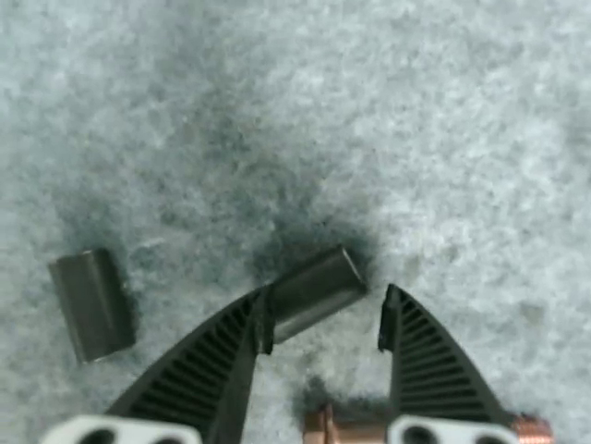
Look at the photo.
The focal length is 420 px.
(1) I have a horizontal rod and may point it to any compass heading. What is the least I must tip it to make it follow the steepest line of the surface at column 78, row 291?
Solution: 9 deg
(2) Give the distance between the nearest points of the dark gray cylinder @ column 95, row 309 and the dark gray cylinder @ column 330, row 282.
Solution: 0.05m
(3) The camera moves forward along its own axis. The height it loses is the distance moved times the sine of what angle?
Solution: 83 deg
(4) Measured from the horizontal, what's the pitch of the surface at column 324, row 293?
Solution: 2 deg
